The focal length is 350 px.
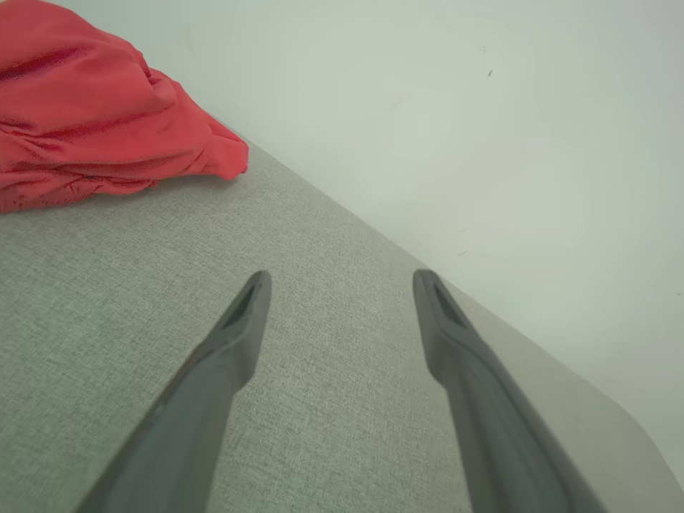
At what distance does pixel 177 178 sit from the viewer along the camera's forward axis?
0.303m

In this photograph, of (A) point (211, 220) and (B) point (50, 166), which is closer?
(B) point (50, 166)

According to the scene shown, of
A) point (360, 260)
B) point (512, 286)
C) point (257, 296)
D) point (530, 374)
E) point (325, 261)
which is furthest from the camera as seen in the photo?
point (512, 286)

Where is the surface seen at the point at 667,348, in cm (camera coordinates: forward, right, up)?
(72.1, 70.8, -20.0)

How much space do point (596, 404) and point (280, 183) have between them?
573 mm

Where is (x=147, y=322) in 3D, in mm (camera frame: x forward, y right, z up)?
(197, -113, -38)

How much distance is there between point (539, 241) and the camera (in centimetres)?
64.8

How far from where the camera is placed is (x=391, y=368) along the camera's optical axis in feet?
0.924

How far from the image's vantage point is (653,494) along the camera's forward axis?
1.341 feet

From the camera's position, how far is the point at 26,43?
0.172m

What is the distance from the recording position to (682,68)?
0.497m

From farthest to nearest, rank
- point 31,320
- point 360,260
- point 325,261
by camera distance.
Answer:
1. point 360,260
2. point 325,261
3. point 31,320

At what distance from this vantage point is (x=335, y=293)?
31.1cm

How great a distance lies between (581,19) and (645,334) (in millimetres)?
629

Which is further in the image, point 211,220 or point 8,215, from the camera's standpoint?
point 211,220

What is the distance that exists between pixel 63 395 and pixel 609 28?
729 mm

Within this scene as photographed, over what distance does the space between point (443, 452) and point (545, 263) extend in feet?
1.768

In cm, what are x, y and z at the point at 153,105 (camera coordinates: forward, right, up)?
(22.2, -12.1, 9.7)

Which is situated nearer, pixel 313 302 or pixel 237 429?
pixel 237 429

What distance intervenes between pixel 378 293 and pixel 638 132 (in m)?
0.530

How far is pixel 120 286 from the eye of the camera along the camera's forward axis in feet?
0.666

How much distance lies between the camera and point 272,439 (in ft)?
0.625

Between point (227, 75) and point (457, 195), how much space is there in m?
0.446
